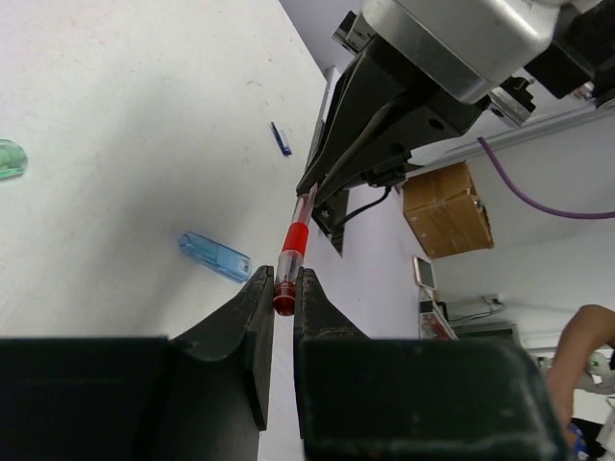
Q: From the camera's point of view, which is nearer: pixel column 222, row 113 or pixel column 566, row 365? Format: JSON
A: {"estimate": "pixel column 222, row 113"}
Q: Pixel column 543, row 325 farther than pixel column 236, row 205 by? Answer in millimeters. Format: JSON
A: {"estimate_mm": 2230}
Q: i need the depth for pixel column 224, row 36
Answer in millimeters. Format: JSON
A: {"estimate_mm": 461}
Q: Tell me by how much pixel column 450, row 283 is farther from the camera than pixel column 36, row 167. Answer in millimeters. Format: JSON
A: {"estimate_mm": 2231}
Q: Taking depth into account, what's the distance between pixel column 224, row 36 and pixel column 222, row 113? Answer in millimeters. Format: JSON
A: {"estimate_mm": 115}
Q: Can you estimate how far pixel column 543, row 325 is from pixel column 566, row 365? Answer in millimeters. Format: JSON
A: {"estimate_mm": 2185}
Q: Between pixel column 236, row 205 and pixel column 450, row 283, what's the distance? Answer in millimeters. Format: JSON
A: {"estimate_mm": 2348}
